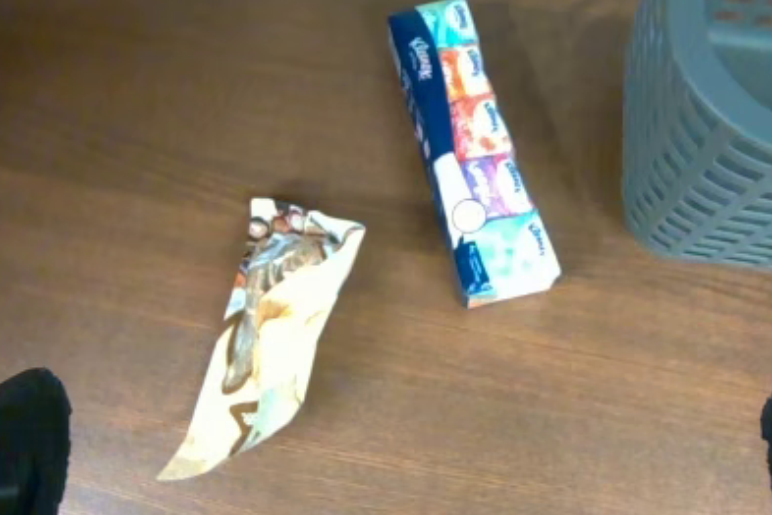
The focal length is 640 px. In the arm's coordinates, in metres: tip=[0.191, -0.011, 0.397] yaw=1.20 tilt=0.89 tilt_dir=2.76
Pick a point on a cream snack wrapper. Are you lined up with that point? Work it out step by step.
Cream snack wrapper: at (303, 244)
Spot straight below the gripper: (435, 460)
Gap right in the picture ≈ -0.102 m
Gap up in the picture ≈ 0.147 m
Picture right, in the arm's axes = (cos(yaw), sin(yaw)) = (cos(1.20), sin(1.20)) = (0.362, 0.932)
Picture up, in the arm's axes = (-sin(yaw), cos(yaw)) = (-0.932, 0.362)
Move = gap right · picture right + gap up · picture up = -0.102 · (0.362, 0.932) + 0.147 · (-0.932, 0.362) = (-0.174, -0.042) m
Target = tip + move = (0.191, -0.011) + (-0.174, -0.042) = (0.017, -0.053) m
Length of the move = √((-0.174)² + (-0.042)²) = 0.179 m
Lined up (within 0.02 m)? 0.179 ≥ 0.02, so no
